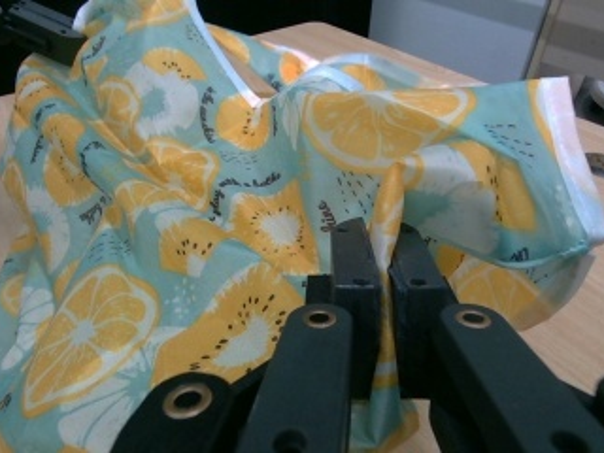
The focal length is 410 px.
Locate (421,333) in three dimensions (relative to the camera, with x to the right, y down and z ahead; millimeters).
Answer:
(23, 20, 76)

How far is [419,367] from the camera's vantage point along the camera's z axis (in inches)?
3.04

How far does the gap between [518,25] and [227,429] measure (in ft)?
5.225

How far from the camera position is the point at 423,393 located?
7.8 cm

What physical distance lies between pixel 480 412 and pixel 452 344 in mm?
12

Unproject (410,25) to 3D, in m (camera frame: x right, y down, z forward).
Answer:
(0.419, -0.774, 1.541)

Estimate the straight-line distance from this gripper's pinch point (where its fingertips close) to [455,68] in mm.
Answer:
1631

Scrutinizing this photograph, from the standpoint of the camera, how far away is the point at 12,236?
0.337 m

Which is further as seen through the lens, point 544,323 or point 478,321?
point 544,323

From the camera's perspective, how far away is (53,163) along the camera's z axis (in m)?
0.231

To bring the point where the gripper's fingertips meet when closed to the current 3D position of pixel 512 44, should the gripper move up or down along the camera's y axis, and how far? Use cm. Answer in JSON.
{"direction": "up", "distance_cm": 62.6}

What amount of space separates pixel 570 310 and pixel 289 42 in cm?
57.9

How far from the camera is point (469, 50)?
56.68 inches

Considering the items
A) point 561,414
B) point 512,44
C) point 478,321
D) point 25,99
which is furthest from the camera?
point 512,44

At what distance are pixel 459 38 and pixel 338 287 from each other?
1.633 meters

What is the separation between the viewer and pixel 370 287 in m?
0.076

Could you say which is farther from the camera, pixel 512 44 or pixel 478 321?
pixel 512 44

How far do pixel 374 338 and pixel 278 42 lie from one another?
0.676m

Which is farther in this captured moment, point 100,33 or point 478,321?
point 100,33

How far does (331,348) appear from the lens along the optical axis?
62 mm

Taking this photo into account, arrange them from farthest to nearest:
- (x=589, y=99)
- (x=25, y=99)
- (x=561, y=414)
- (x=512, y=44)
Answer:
1. (x=589, y=99)
2. (x=512, y=44)
3. (x=25, y=99)
4. (x=561, y=414)

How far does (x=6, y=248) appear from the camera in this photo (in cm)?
32.7

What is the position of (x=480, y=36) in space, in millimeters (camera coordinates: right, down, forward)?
(629, -669, 1390)

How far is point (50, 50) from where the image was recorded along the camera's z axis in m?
0.265

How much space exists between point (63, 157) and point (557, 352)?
308 millimetres

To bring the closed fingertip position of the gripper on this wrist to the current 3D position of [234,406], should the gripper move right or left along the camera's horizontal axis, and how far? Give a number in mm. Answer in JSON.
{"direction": "left", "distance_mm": 27}

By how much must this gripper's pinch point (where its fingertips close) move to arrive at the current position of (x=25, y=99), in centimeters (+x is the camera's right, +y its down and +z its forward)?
(-17.8, -8.1, 14.0)
